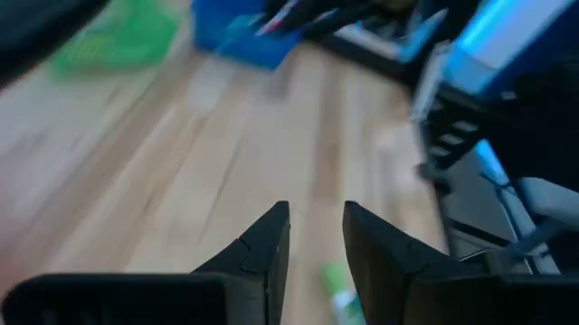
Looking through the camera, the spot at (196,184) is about 287 millimetres away.
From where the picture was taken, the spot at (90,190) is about 247 millimetres away.
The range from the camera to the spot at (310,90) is 469 millimetres.
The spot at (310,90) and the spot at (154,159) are 271 millimetres apart.
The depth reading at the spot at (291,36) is 424 millimetres.
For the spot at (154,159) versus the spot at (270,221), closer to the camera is the spot at (270,221).
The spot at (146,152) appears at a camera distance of 289 millimetres.
